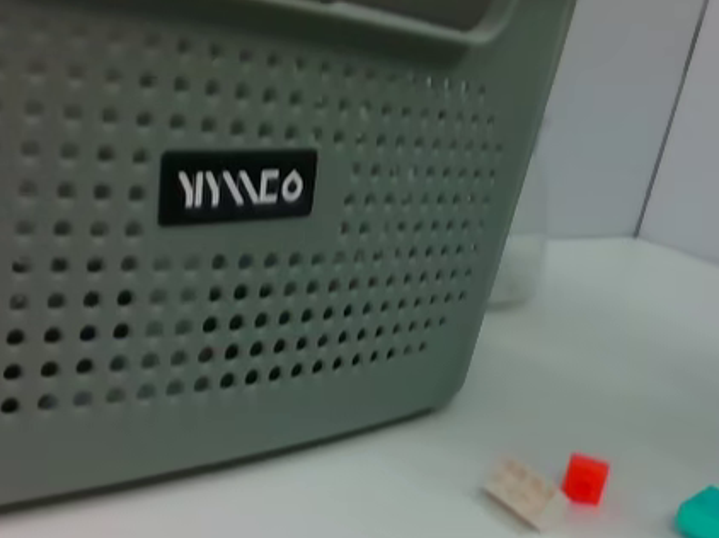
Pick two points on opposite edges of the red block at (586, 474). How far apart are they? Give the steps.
True size ≈ 1.7 cm
Edges: (578, 500), (592, 458)
Size in the image = √((592 − 578)² + (500 − 458)²) = 44 px
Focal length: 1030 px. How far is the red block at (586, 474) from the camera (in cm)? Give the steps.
Depth = focal length × true size / size in the image = 1030 × 1.7 / 44 = 39.8 cm
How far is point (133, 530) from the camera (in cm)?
31.9
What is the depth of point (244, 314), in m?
0.333
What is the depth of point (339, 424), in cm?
39.5
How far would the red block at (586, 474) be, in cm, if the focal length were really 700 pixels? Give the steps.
Depth = focal length × true size / size in the image = 700 × 1.7 / 44 = 27.0 cm
